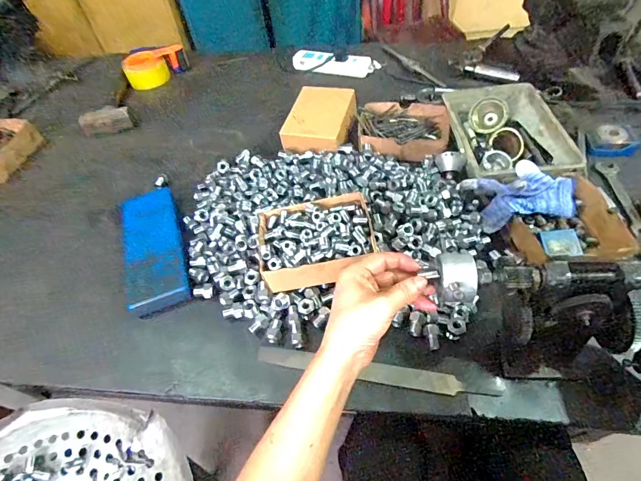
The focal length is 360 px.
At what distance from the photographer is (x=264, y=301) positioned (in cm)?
49.8

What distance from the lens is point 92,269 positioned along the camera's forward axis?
2.179 ft

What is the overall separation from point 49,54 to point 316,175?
108.0cm

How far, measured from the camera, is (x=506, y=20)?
1.80 m

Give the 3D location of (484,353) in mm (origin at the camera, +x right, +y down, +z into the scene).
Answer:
(210, 144, 458)

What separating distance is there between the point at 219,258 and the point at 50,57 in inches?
42.47

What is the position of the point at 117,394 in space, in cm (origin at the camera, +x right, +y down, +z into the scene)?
(-27.7, 21.1, 48.9)

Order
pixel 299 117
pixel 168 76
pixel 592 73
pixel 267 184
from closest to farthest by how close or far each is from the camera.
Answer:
pixel 267 184 → pixel 299 117 → pixel 592 73 → pixel 168 76

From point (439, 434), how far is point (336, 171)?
18.03 inches

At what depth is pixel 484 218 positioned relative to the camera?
578 mm

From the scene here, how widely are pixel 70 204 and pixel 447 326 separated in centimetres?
74.6

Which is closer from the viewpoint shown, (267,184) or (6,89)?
(267,184)

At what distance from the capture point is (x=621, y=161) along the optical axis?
646 mm

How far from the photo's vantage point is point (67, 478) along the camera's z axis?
1.512 feet

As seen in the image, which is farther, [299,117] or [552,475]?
[299,117]

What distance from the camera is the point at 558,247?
1.703 feet

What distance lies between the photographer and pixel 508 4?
1.78 metres

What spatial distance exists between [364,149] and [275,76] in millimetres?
459

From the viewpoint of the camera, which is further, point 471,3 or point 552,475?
point 471,3

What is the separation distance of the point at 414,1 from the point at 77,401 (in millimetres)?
2072

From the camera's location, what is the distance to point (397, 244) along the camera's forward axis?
0.54m

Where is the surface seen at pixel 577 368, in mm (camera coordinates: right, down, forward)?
(309, 153, 431)

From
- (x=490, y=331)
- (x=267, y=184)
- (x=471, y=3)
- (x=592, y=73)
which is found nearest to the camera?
(x=490, y=331)
